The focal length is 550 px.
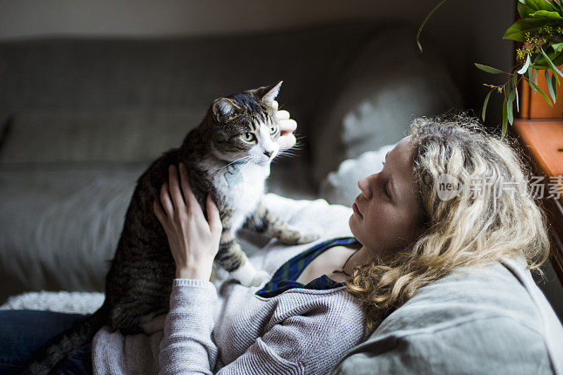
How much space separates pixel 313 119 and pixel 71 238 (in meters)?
1.15

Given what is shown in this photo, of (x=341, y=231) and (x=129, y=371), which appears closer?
(x=129, y=371)

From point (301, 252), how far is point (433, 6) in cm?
194

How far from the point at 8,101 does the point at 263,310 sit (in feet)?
7.51

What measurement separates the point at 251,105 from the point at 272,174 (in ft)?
3.48

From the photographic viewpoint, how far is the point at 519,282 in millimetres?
855

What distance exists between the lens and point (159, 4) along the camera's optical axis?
293cm

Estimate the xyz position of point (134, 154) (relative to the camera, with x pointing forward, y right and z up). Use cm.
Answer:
(261, -69, 15)

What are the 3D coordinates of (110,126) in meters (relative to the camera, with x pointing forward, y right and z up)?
(2.64, -0.82, 0.29)

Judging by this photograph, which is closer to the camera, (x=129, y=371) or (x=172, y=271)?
(x=129, y=371)

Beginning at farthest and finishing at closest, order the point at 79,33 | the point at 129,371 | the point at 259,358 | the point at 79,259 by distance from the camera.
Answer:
the point at 79,33, the point at 79,259, the point at 129,371, the point at 259,358

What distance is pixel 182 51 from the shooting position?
9.15 feet

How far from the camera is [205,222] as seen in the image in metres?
1.28

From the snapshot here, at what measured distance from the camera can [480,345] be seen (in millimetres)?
690

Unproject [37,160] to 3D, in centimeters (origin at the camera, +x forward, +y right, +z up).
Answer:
(260, -115, 13)

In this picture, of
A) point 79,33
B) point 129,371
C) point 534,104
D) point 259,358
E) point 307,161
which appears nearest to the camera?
point 259,358

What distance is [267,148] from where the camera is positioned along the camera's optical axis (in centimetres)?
139

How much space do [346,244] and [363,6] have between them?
1879mm

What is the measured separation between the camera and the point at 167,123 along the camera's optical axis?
262cm

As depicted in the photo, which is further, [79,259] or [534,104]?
[79,259]

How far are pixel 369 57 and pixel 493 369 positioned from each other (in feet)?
5.98

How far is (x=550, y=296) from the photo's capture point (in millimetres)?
1448

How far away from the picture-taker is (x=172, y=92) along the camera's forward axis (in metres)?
2.75
